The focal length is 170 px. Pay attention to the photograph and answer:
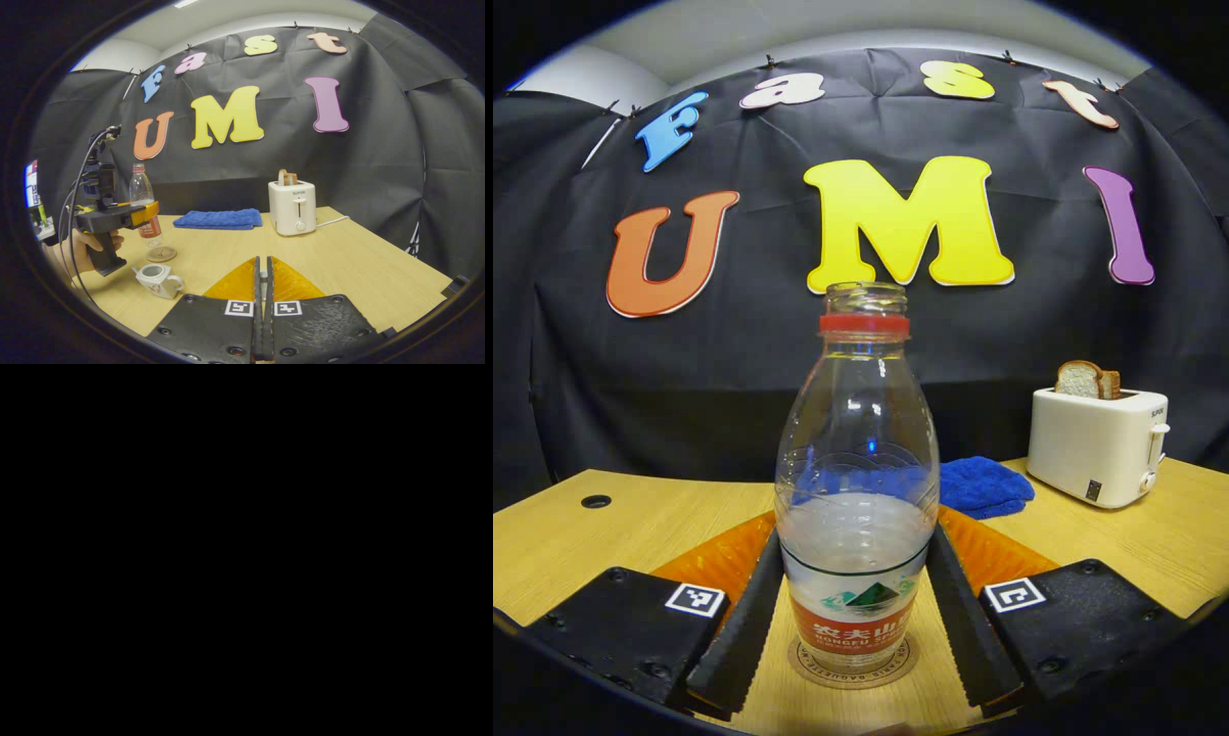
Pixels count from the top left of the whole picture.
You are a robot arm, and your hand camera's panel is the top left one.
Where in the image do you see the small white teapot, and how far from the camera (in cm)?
(157, 279), 17.8 cm

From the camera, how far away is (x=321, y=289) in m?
0.19

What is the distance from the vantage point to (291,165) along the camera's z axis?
2.126 feet

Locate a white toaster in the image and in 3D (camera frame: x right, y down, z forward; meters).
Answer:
[293, 206], at (0.140, 0.080, 0.432)

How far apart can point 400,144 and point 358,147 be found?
0.21m

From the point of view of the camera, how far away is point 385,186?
18.73 inches

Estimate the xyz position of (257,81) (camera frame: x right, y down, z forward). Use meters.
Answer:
(0.052, -0.575, 0.666)

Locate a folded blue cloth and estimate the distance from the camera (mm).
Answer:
(219, 219), 663 mm

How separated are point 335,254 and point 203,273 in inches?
11.87

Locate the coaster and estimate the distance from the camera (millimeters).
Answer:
(162,254), 371 millimeters

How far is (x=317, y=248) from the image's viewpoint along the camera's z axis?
1.115 ft

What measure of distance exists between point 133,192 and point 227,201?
1.598ft

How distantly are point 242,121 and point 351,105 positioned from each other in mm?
497

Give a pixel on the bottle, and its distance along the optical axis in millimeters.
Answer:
[141, 192], 309 millimeters

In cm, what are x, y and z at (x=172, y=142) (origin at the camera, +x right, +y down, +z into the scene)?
(-39.6, -24.6, 81.0)

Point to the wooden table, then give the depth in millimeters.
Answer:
[356,262], 230 millimeters

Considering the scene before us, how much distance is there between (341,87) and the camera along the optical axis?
50.1 centimetres

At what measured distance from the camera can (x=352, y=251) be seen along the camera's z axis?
0.28m

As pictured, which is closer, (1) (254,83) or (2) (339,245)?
(2) (339,245)

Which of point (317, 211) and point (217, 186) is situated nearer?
point (317, 211)

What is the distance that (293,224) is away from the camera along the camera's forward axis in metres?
0.44

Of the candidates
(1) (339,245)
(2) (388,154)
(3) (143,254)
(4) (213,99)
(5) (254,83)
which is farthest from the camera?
(4) (213,99)

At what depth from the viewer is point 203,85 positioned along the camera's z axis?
756 millimetres
